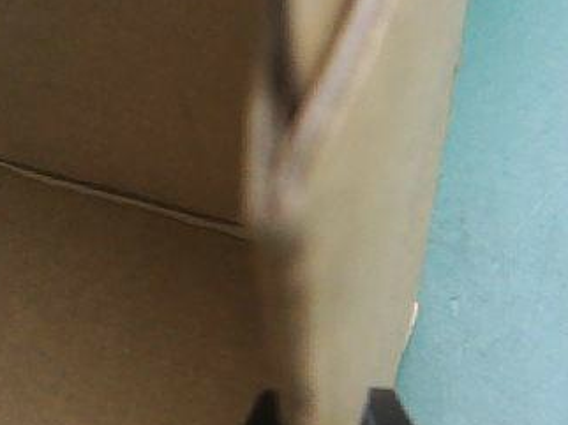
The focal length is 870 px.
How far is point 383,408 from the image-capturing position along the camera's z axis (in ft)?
0.362

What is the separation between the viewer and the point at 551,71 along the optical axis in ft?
0.887

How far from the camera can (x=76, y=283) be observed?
24.1cm

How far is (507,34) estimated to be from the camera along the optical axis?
277 mm

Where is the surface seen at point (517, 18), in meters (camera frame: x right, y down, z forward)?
(0.075, -0.062, 0.279)

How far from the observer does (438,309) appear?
242 mm

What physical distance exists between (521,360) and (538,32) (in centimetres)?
10.8

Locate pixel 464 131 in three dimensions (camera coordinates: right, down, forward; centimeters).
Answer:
(5.5, -2.5, 26.4)

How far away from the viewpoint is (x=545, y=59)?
0.273 m

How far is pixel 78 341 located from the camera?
0.771 ft

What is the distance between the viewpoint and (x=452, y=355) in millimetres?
237

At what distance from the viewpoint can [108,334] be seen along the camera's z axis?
235 millimetres

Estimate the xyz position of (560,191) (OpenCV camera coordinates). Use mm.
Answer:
(81, -6, 254)
